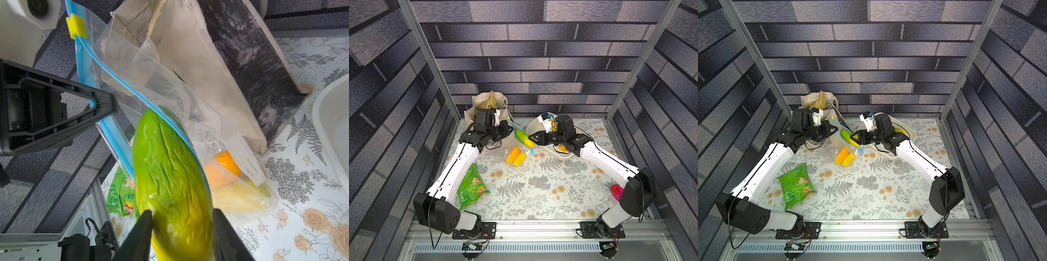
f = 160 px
> the move, not forward, that aims the claw at the green-yellow mango located at (167, 161)?
0.9 centimetres left and 2.5 centimetres up in the tool frame.
> How much reach is still needed along the approach axis to get level with the green-yellow mango located at (167, 161)?
Roughly 1.9 centimetres.
